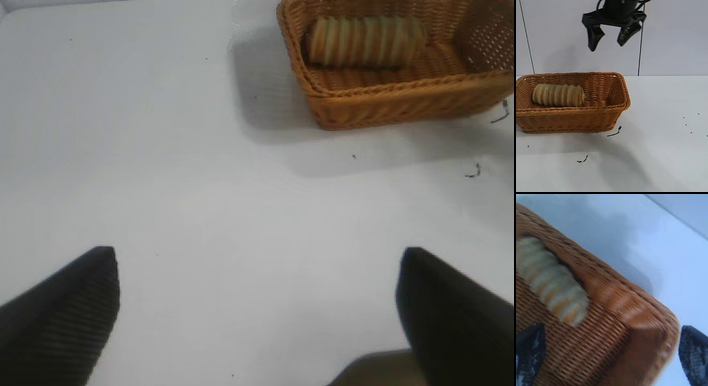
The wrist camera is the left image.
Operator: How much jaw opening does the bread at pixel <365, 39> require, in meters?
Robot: 0.056 m or so.
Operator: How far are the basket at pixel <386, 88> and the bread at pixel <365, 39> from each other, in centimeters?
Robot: My estimate is 11.5 cm.
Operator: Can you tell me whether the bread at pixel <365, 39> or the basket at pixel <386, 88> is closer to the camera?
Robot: Closer: the basket
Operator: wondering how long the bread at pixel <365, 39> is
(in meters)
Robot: close to 0.137 m
